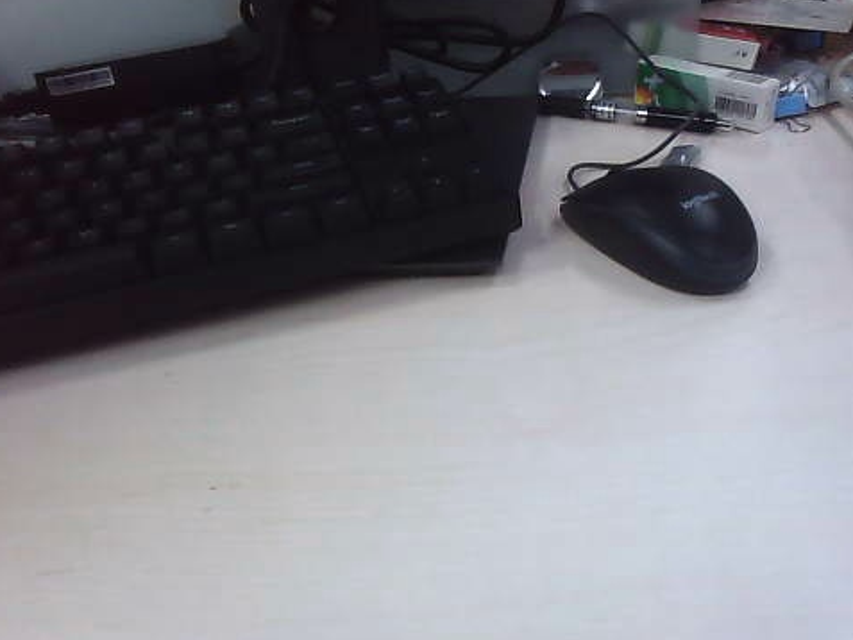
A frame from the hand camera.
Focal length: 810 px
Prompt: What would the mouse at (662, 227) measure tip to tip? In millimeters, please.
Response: Around 88 millimeters, longest side.

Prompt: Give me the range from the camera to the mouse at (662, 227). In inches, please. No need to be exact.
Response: Somewhere near 14 inches.

